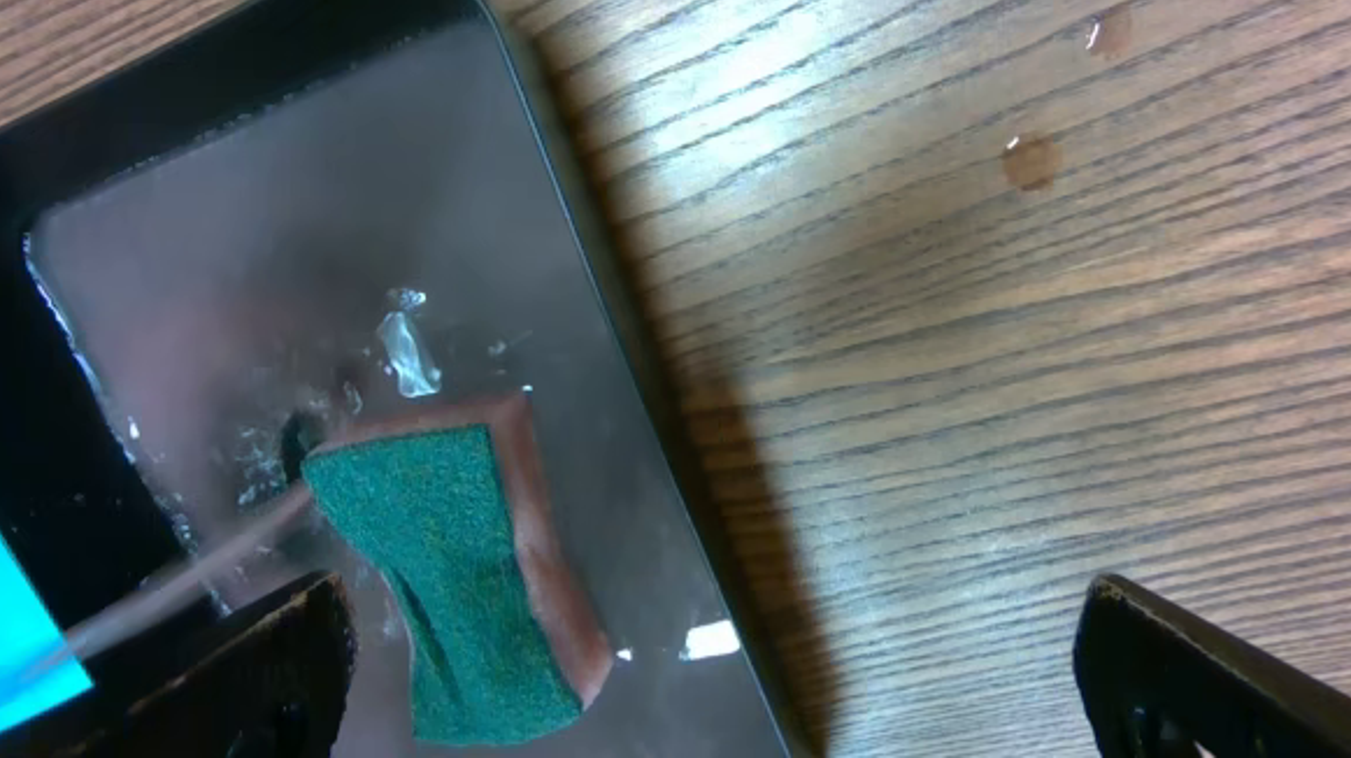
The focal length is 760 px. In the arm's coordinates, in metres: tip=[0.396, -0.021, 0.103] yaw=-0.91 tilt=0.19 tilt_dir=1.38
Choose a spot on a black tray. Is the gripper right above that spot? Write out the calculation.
Black tray: pixel (333, 129)
Spot straight below the gripper: (766, 354)
Offset right in the image ~ -0.115 m
Offset up in the image ~ 0.056 m
Image right, in the arm's axes = (cos(yaw), sin(yaw)) = (cos(-0.91), sin(-0.91)) = (0.614, -0.790)
Image up, in the arm's axes = (-sin(yaw), cos(yaw)) = (0.790, 0.614)
Move = offset right * image right + offset up * image up = -0.115 * (0.614, -0.790) + 0.056 * (0.790, 0.614) = (-0.026, 0.125) m
Target = tip + move = (0.396, -0.021) + (-0.026, 0.125) = (0.370, 0.104) m
Length of the move = sqrt((-0.026)**2 + 0.125**2) = 0.128 m
Lined up (within 0.02 m)? 0.128 >= 0.02, so no
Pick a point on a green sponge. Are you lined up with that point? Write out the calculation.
Green sponge: pixel (405, 489)
Spot straight below the gripper: (766, 354)
Offset right in the image ~ -0.089 m
Offset up in the image ~ -0.032 m
Image right, in the arm's axes = (cos(yaw), sin(yaw)) = (cos(-0.91), sin(-0.91)) = (0.614, -0.790)
Image up, in the arm's axes = (-sin(yaw), cos(yaw)) = (0.790, 0.614)
Move = offset right * image right + offset up * image up = -0.089 * (0.614, -0.790) + (-0.032) * (0.790, 0.614) = (-0.080, 0.051) m
Target = tip + move = (0.396, -0.021) + (-0.080, 0.051) = (0.316, 0.030) m
Length of the move = sqrt((-0.080)**2 + 0.051**2) = 0.095 m
Lined up (within 0.02 m)? 0.095 >= 0.02, so no
